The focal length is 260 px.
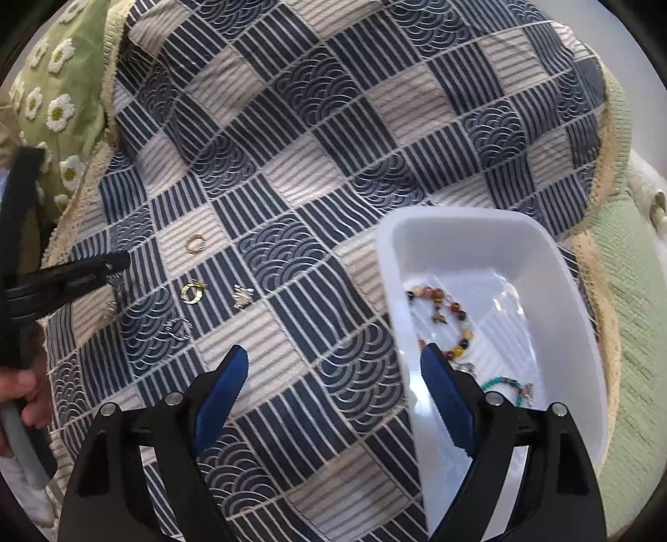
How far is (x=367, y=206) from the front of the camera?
281 millimetres

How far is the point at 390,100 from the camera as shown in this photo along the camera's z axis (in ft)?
0.717

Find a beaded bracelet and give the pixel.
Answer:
(442, 317)

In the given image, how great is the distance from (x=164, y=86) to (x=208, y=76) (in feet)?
0.214

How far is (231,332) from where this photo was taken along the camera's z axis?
205mm

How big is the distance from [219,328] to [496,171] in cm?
34.9

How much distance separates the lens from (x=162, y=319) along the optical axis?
0.203 m

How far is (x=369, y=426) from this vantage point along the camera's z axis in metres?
0.176

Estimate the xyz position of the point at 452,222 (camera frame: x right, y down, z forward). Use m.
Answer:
(0.104, -0.047, 0.200)

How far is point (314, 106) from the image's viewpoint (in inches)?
9.14

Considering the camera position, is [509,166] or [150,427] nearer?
[150,427]

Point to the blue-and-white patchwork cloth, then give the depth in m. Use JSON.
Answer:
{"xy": [317, 167], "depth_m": 0.283}

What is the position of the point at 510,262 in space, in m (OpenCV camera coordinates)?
(0.204, -0.017, 0.240)

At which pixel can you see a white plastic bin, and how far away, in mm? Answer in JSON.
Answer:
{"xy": [459, 250], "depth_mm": 226}

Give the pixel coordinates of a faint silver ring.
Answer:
(178, 327)

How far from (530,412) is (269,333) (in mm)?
191

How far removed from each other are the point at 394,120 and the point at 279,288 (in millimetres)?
214

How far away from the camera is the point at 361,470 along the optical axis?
157 mm

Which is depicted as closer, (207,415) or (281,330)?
(207,415)

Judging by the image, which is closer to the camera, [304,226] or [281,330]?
[281,330]

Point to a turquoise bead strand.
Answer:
(507, 386)

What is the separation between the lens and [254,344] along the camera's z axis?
202mm
